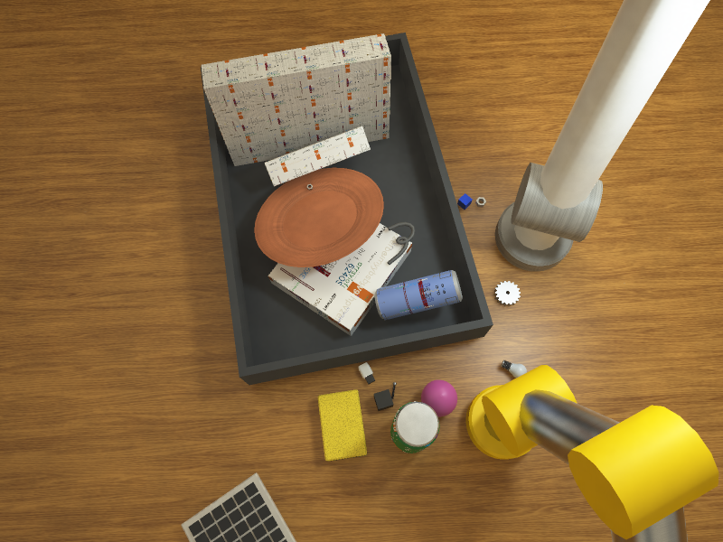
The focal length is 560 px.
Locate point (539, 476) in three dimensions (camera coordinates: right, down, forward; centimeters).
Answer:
(27.6, 31.8, 85.9)

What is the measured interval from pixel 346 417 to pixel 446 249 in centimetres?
34.3

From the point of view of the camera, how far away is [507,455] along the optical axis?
83.7 centimetres

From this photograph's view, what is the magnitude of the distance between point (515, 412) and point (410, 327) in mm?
291

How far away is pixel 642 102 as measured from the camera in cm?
65.6

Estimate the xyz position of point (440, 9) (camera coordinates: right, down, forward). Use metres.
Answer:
(0.170, -0.564, 1.198)

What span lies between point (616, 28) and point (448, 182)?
0.393 meters

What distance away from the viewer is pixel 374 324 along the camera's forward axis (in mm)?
946

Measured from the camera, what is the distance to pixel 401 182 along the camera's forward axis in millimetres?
1044

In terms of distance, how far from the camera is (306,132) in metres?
1.012

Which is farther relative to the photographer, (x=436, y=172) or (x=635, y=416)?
(x=436, y=172)

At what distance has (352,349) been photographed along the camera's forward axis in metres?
0.858

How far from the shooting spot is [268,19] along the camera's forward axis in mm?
1194

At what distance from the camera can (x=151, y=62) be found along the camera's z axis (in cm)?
115.7

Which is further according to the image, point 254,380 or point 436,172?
point 436,172

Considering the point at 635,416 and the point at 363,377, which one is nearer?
the point at 635,416

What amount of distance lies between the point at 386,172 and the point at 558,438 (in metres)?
0.610

